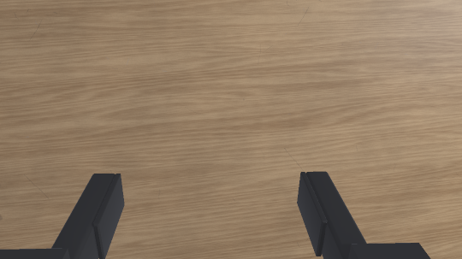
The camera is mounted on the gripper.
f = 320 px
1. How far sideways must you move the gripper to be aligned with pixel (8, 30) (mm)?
Left: 143 mm.
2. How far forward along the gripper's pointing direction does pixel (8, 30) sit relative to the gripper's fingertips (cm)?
~12.0 cm.
